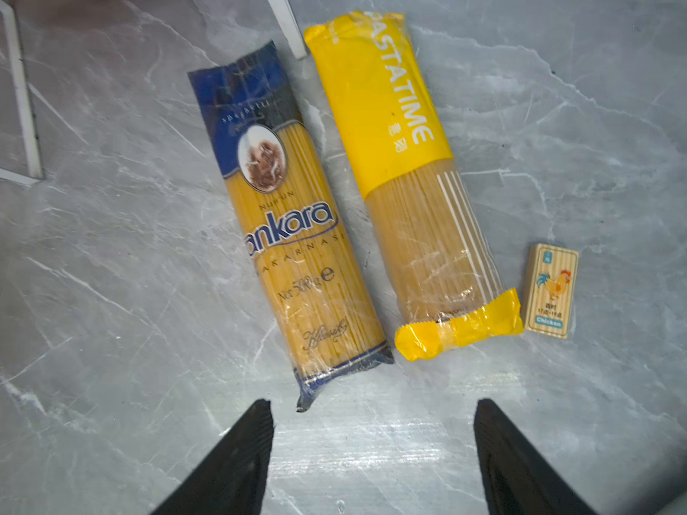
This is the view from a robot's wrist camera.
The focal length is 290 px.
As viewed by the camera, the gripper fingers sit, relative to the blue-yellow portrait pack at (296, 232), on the right.
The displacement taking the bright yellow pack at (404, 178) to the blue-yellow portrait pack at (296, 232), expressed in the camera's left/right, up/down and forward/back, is 8.0 centimetres to the left, 3.6 centimetres down and 0.7 centimetres forward.
